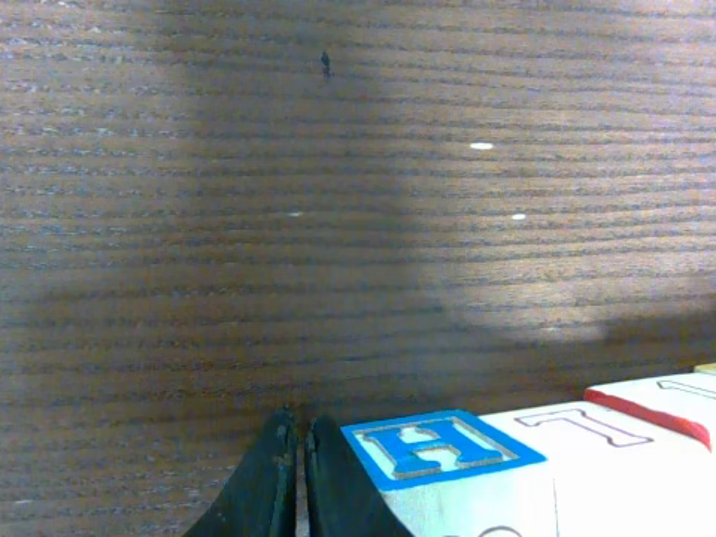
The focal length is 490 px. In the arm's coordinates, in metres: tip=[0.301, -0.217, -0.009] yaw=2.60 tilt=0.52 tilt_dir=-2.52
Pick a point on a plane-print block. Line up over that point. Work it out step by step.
Plane-print block: at (463, 479)
Going straight down, the gripper lands at: (292, 436)
Error right in the picture ≈ 0.021 m
Error up in the picture ≈ 0.001 m
Picture right, in the arm's axes = (cos(yaw), sin(yaw)) = (cos(2.60), sin(2.60)) = (-0.857, 0.516)
Picture up, in the arm's axes = (-sin(yaw), cos(yaw)) = (-0.516, -0.857)
Move = error right × picture right + error up × picture up = 0.021 × (-0.857, 0.516) + 0.001 × (-0.516, -0.857) = (-0.019, 0.010) m
Target = tip + move = (0.301, -0.217) + (-0.019, 0.010) = (0.282, -0.207) m
Length of the move = √((-0.019)² + 0.010²) = 0.021 m
Lined up to begin with (within 0.02 m)? 0.021 ≥ 0.02, so no
